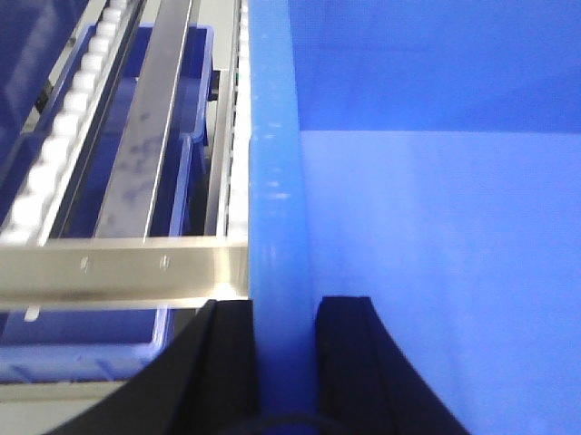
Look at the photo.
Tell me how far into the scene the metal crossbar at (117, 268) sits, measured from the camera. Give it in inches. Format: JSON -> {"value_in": 14}
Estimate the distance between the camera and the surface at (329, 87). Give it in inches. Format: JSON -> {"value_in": 11}
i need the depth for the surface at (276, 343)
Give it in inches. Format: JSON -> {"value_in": 4}
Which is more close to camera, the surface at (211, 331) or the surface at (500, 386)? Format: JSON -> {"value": "surface at (211, 331)"}
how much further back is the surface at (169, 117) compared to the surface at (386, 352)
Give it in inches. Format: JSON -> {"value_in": 13}
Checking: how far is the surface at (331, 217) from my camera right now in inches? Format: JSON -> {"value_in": 12}
